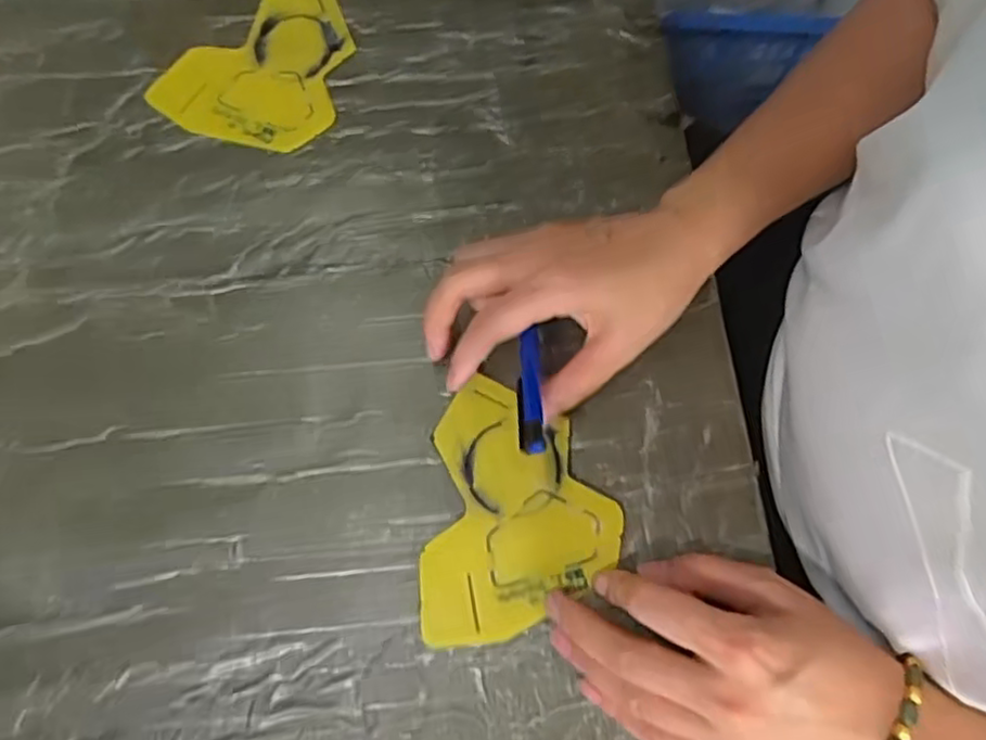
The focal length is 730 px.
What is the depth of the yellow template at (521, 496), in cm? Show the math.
Endpoints: (482, 373), (482, 647)
Real size ≈ 13.6 cm
Apparent size = 647 - 373 = 274 px
Distance = focal length × real size / apparent size = 730 × 13.6 / 274 = 36.2 cm
